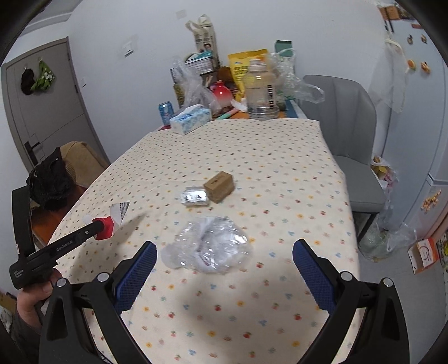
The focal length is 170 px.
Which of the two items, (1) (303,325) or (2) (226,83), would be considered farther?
(2) (226,83)

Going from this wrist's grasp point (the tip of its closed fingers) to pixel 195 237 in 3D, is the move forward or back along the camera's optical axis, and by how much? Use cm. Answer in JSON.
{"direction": "forward", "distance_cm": 6.6}

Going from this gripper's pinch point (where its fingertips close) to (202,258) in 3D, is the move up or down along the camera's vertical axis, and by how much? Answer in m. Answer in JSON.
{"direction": "down", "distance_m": 0.039}

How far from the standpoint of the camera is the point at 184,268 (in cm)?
20.8

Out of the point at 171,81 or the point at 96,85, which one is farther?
the point at 96,85

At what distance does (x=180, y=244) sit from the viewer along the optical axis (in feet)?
0.628

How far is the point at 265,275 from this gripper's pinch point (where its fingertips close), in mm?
96

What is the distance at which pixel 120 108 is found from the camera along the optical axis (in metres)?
1.171

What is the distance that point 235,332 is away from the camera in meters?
0.137

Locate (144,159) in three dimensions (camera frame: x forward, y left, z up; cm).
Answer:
(49.4, 24.8, 10.2)

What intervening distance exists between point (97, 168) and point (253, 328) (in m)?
0.763

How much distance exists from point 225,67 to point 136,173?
81.6 centimetres

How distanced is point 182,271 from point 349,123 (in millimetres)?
1036

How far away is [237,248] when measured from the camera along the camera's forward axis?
212 millimetres

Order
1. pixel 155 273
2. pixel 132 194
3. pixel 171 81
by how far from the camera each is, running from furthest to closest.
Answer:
pixel 171 81 > pixel 132 194 > pixel 155 273

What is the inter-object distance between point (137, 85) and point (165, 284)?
4.507 feet

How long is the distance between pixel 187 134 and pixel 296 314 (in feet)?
1.940

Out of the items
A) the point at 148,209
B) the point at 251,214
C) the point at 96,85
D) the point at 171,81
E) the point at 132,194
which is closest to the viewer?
the point at 251,214

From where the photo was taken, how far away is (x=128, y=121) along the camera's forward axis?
124.6 cm

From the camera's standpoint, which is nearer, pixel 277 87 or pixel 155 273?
pixel 155 273

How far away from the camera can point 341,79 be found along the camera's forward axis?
66.0 cm

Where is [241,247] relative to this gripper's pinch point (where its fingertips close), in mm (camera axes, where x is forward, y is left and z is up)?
(86, -21, -35)

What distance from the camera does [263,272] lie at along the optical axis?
0.187 m

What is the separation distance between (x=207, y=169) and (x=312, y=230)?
248 millimetres

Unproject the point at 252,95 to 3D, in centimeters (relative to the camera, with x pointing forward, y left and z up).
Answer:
(52.6, -9.7, 33.8)

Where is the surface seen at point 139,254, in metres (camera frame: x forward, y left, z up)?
(0.087, 0.050, -0.037)

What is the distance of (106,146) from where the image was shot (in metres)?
1.525
